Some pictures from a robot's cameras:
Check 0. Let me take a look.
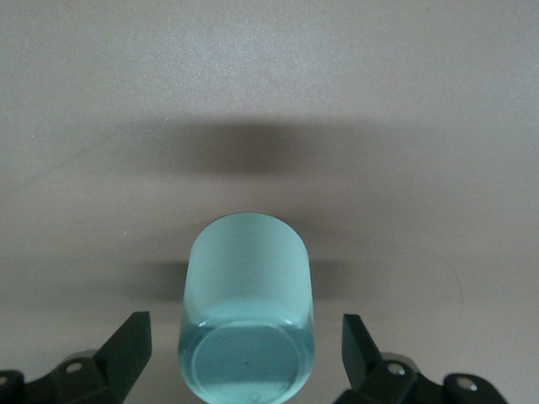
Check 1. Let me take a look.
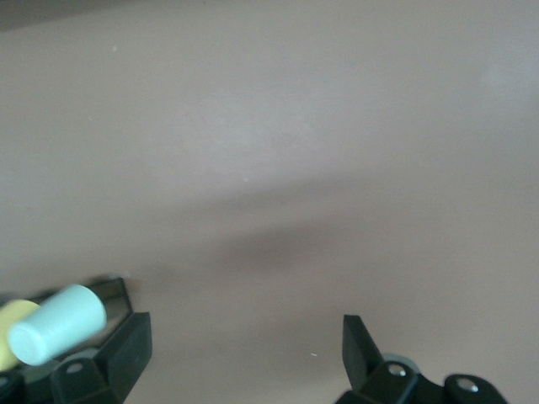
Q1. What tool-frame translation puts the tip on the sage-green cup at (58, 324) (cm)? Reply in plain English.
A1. Go 24.6 cm to the left, 11.4 cm down and 21.9 cm forward.

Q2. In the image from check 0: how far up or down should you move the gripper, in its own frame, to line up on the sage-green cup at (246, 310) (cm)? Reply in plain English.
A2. That's 2.2 cm up, gripper frame.

